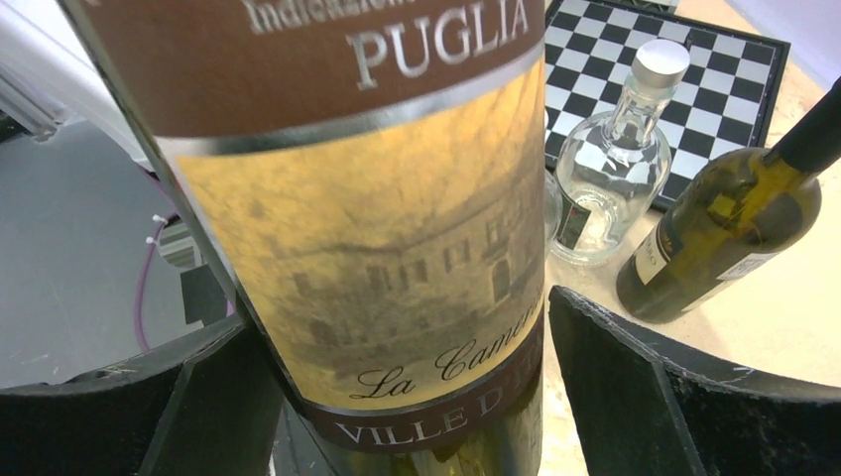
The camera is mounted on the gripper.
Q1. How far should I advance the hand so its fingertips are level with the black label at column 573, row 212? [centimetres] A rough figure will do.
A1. approx. 21 cm

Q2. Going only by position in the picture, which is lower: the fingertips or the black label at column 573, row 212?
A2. the fingertips

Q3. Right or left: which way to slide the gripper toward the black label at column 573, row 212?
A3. right

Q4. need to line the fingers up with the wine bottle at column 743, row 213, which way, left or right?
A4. right

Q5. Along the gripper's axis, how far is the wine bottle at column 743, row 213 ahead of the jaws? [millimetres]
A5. approx. 117 mm

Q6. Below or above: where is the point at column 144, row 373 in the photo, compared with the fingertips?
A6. below

